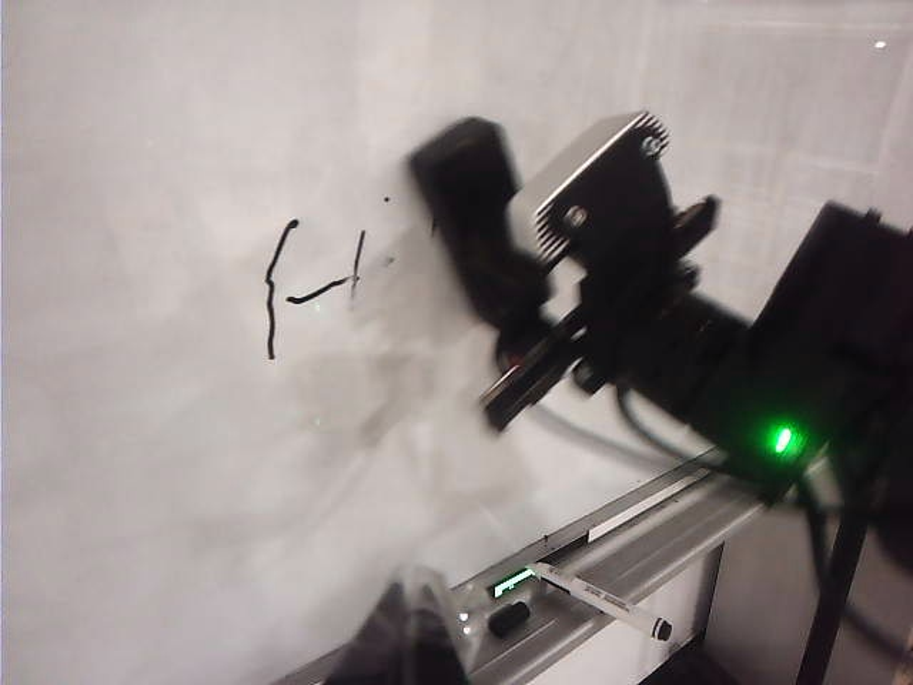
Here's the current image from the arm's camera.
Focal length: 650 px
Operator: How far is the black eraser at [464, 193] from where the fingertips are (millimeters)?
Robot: It's 287 mm.
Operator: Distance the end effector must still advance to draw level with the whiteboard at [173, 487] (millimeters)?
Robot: Around 187 mm forward.
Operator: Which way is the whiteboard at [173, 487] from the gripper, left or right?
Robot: Left, I think.
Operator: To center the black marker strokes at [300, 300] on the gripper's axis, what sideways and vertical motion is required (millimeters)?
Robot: You'd move 81 mm left and 65 mm down.
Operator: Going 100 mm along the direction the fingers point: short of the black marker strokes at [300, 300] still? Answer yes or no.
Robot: yes
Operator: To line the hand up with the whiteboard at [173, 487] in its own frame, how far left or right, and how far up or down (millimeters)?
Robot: It's 142 mm left and 143 mm down.
